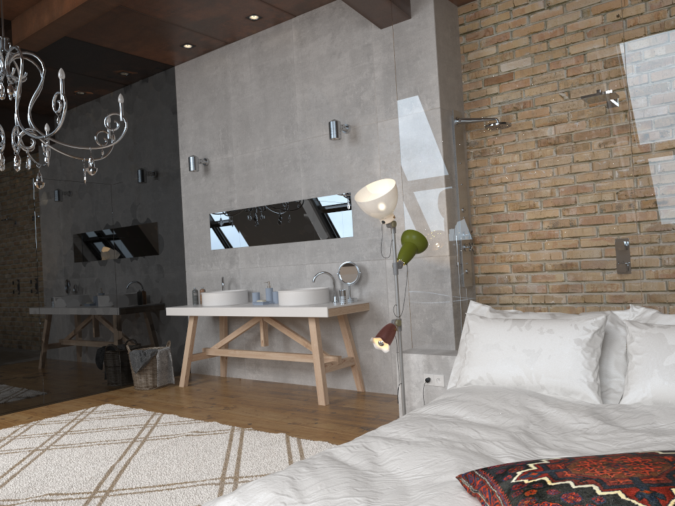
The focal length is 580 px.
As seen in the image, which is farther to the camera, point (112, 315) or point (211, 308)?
point (112, 315)

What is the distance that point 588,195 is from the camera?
321 centimetres

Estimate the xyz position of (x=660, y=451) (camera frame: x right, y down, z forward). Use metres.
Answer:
(0.88, 0.54, 1.59)

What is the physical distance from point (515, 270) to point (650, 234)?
75cm

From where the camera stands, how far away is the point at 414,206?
388cm

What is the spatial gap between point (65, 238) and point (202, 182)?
1.47m

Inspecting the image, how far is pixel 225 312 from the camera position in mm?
5143

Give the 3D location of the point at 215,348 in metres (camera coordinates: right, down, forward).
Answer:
(-1.18, 0.93, 5.68)

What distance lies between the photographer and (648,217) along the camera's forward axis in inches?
119

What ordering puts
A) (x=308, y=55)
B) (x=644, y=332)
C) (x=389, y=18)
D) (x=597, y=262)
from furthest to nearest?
1. (x=308, y=55)
2. (x=389, y=18)
3. (x=597, y=262)
4. (x=644, y=332)

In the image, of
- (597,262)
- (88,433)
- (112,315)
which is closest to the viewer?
(597,262)

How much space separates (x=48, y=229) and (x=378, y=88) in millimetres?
3158

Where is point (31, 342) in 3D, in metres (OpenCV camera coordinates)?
(-2.64, 0.78, 5.05)

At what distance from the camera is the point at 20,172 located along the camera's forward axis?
5060mm

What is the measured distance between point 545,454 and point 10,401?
14.8ft

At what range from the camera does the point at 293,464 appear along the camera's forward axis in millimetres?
2020

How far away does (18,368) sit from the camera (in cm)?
495

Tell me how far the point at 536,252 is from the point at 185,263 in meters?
4.10

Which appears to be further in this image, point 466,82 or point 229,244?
point 229,244

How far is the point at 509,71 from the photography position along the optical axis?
137 inches

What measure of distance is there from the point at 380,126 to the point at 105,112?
9.20ft

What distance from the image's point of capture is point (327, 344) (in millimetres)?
5178

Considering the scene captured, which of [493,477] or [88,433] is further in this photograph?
[88,433]
